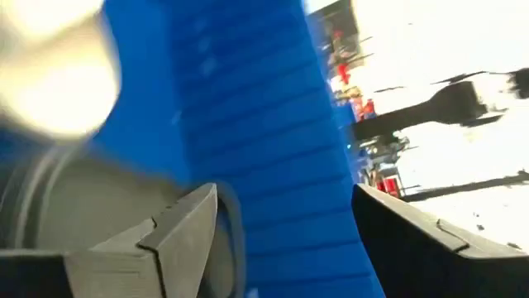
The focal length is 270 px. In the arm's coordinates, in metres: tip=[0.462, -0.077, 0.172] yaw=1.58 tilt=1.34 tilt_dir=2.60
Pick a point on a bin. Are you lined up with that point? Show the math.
Bin: pixel (223, 115)
Spot straight below the gripper: (32, 247)
Offset right in the image ≈ 0.100 m
Offset up in the image ≈ 0.177 m
Image right, in the arm's axes = (cos(yaw), sin(yaw)) = (cos(1.58), sin(1.58)) = (-0.009, 1.000)
Image up, in the arm's axes = (-sin(yaw), cos(yaw)) = (-1.000, -0.009)
Move = offset right × image right + offset up × image up = 0.100 × (-0.009, 1.000) + 0.177 × (-1.000, -0.009) = (-0.178, 0.098) m
Goal = tip + move = (0.462, -0.077) + (-0.178, 0.098) = (0.284, 0.021) m
Length of the move = √((-0.178)² + 0.098²) = 0.203 m
Lined up (within 0.02 m)? 0.203 ≥ 0.02, so no
